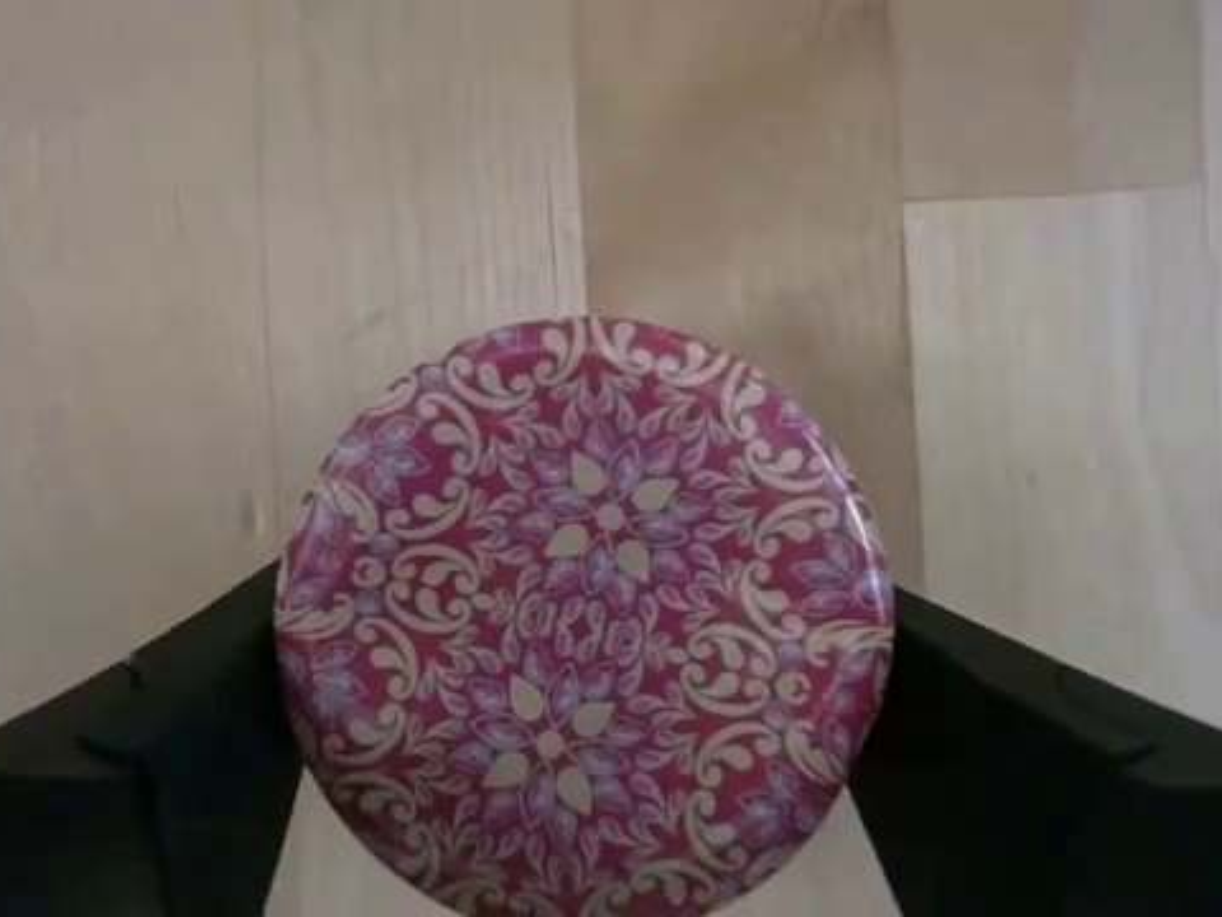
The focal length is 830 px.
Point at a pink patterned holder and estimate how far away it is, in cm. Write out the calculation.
Location: (584, 607)
Endpoints: (278, 617), (892, 617)
Span in the image = 892 - 278 = 614 px
Physical span: about 6.0 cm
Distance from the camera = focal length * physical span / span in the image = 830 * 6.0 / 614 = 8.1 cm
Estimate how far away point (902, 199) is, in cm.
12.5
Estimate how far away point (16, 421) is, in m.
0.12
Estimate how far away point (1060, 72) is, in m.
0.12
